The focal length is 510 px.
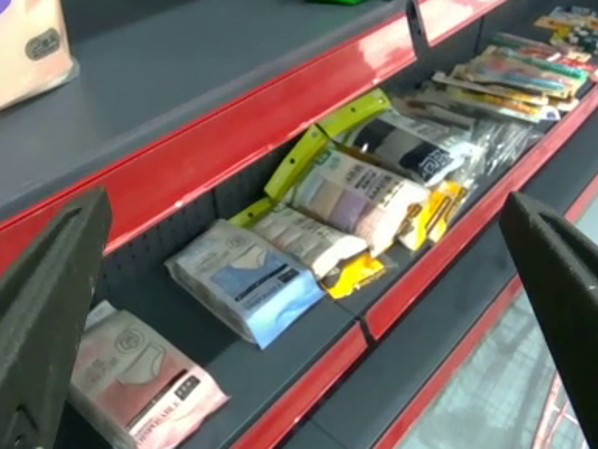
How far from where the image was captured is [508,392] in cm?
114.4

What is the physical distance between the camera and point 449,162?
0.787 meters

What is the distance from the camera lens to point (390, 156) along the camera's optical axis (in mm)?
811

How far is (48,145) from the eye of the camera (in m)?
0.265

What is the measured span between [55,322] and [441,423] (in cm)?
112.4

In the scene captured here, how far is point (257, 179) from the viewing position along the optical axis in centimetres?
85.5

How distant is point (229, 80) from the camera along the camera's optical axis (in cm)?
31.0

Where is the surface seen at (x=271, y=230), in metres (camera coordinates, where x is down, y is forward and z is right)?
(0.011, 0.778, -0.044)

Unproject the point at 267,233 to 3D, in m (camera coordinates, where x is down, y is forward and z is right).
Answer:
(0.015, 0.771, -0.049)

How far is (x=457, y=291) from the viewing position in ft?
3.863

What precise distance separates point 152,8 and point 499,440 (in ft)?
3.452

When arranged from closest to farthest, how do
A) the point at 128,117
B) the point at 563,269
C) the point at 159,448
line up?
the point at 563,269 → the point at 128,117 → the point at 159,448

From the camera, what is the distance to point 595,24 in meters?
1.315

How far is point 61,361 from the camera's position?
9.4cm

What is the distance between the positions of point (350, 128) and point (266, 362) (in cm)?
42.6

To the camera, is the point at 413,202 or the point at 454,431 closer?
the point at 413,202

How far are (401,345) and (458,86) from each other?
1.816 feet

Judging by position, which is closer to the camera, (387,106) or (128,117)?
(128,117)

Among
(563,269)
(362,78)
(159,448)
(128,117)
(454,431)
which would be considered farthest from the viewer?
(454,431)

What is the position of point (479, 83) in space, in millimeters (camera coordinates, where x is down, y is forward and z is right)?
(-293, 1082, 372)

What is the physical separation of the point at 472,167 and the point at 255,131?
0.590 metres

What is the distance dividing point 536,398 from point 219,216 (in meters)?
0.826

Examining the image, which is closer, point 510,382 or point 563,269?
point 563,269
